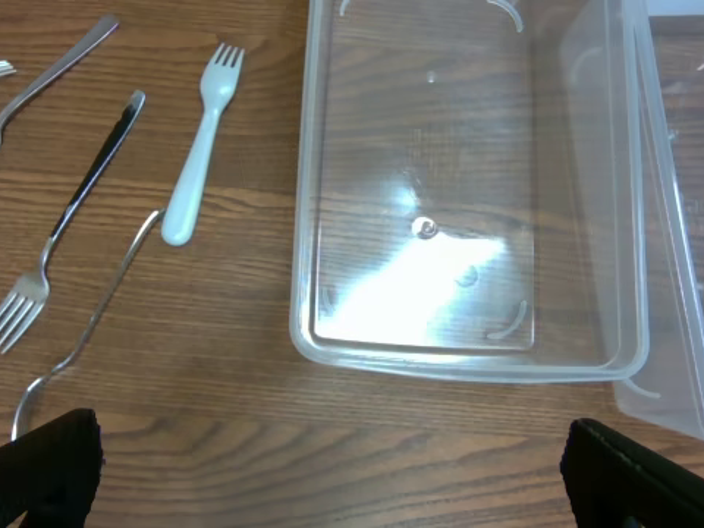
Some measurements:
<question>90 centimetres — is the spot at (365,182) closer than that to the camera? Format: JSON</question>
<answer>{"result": true}</answer>
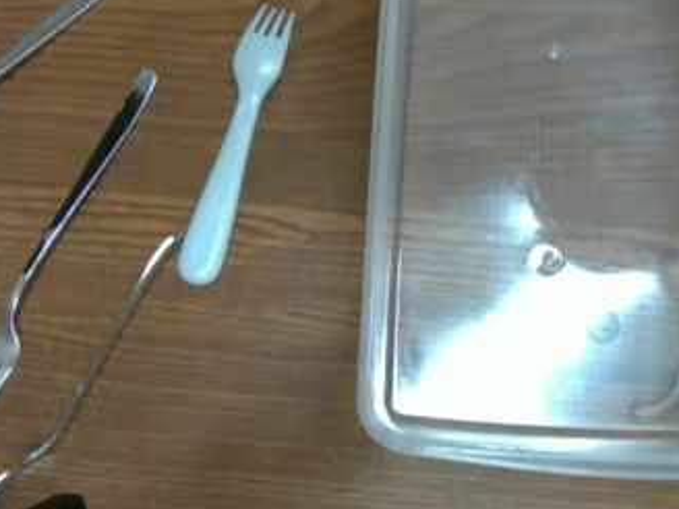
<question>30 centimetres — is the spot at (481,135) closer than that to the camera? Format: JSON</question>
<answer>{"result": false}</answer>
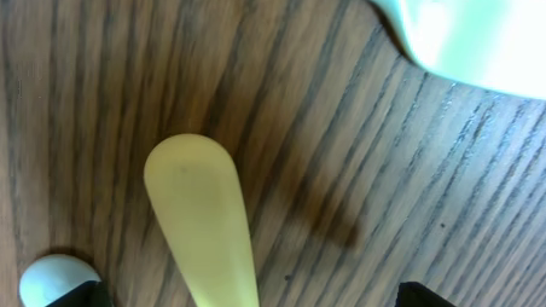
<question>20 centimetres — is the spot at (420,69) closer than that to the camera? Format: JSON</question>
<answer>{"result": true}</answer>
